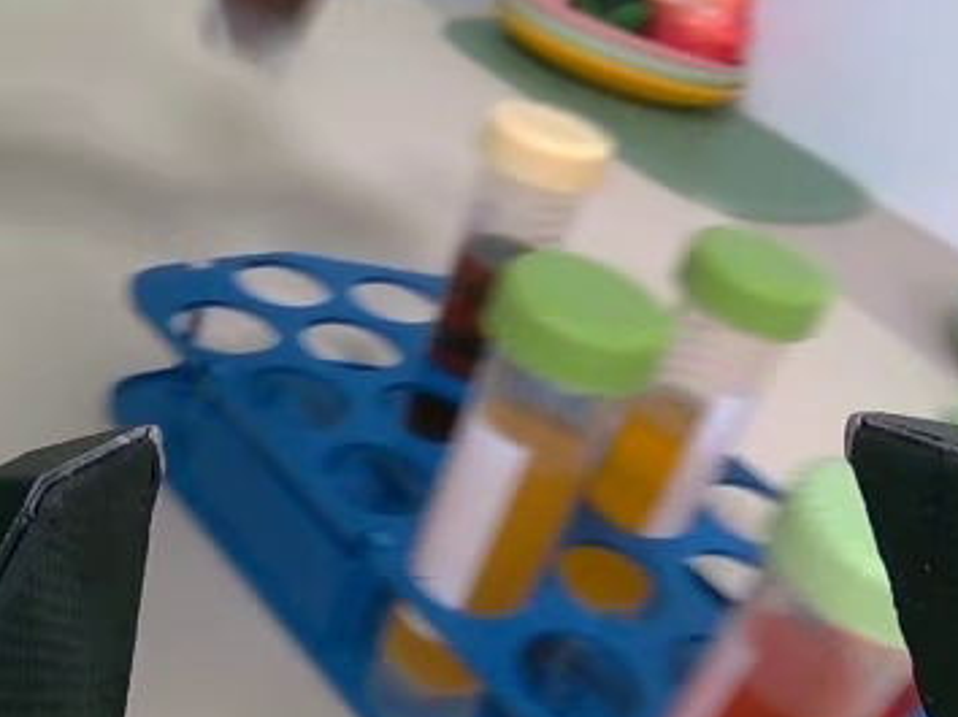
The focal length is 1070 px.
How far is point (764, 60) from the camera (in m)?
0.761
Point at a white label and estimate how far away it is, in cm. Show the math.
Location: (488, 461)
Edges: (434, 496), (502, 522)
Apparent span = √((502 − 434)² + (522 − 496)²) = 73 px
Physical span ≈ 1.6 cm
Distance = focal length × physical span ÷ apparent span = 1070 × 1.6 ÷ 73 = 23.5 cm
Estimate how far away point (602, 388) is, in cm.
20.8
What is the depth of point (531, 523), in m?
0.227
